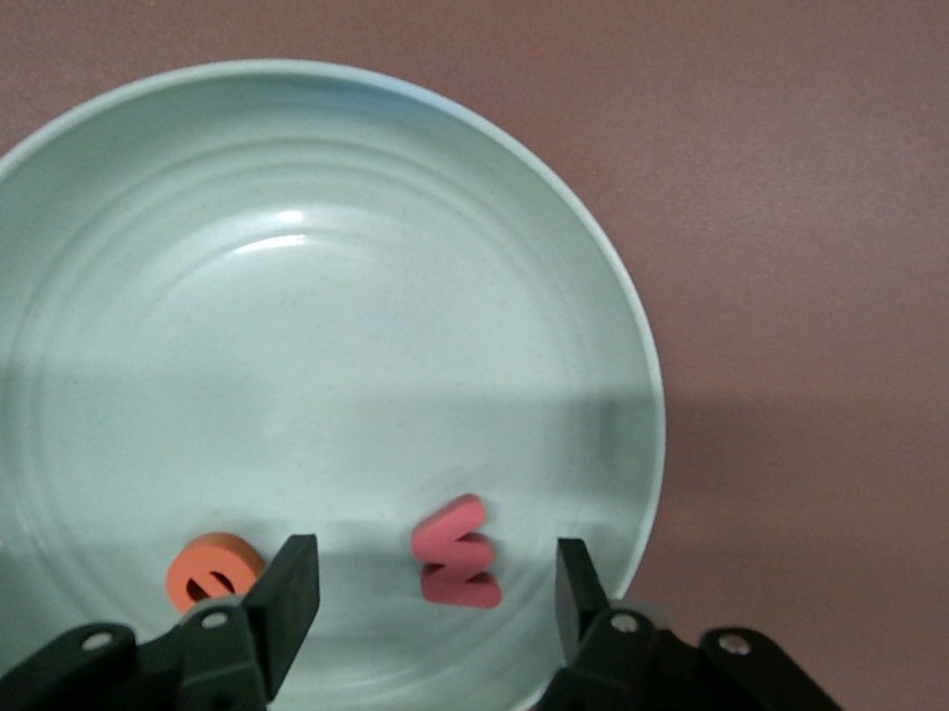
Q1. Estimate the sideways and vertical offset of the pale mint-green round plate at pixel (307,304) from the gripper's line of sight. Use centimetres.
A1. left 3.9, then up 7.4

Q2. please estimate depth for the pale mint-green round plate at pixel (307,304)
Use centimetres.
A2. 16.7

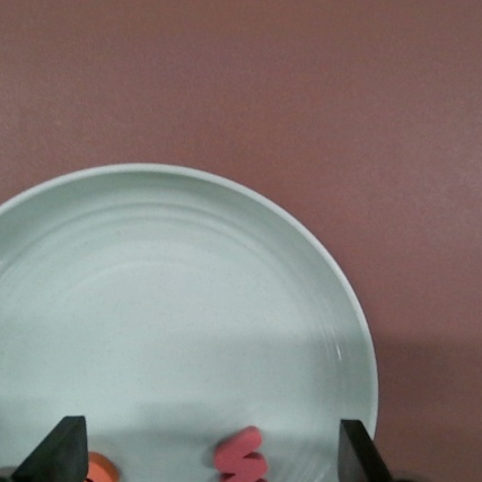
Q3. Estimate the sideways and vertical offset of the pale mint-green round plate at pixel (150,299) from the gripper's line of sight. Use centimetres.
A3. left 3.2, then up 4.3

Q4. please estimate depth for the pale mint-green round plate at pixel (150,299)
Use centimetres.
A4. 20.1

